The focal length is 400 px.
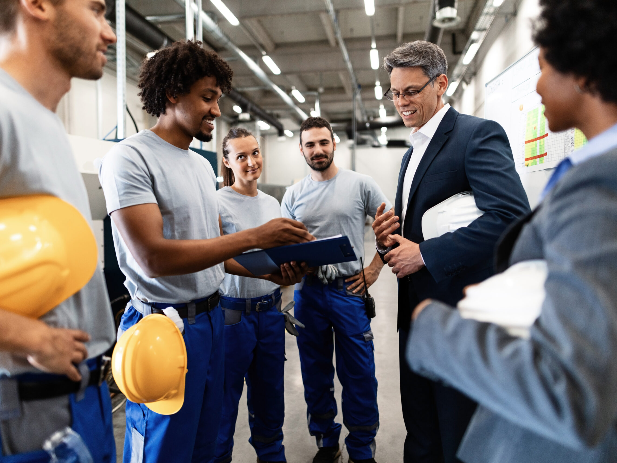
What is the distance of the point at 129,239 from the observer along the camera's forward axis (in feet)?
4.38

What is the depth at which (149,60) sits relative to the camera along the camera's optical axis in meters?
1.66

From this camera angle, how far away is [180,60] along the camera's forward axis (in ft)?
5.21

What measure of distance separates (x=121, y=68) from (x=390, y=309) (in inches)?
170

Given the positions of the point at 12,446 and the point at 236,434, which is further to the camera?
the point at 236,434

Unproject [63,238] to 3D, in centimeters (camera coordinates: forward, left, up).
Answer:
(79, 48, -1)

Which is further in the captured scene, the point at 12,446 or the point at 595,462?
the point at 12,446

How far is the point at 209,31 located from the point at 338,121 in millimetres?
9547

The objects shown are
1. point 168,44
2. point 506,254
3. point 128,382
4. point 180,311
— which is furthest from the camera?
point 168,44

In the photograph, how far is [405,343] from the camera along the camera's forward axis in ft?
5.79

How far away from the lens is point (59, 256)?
0.77 metres

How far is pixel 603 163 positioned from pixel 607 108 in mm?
146

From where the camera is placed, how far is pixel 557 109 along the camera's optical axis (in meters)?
0.67

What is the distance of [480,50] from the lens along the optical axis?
7.56 meters

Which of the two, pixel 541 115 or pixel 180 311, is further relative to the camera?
pixel 541 115

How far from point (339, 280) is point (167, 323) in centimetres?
126

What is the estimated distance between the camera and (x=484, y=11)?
5.56m

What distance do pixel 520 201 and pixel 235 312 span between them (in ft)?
5.16

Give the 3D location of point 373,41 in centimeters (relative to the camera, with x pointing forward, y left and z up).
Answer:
(792, -127, 374)

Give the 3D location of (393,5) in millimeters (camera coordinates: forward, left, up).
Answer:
(6140, -1295, 3440)

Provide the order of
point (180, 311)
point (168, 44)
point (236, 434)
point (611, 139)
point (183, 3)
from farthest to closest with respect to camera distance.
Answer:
1. point (168, 44)
2. point (183, 3)
3. point (236, 434)
4. point (180, 311)
5. point (611, 139)

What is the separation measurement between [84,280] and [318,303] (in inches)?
67.2

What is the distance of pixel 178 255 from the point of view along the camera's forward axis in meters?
1.33
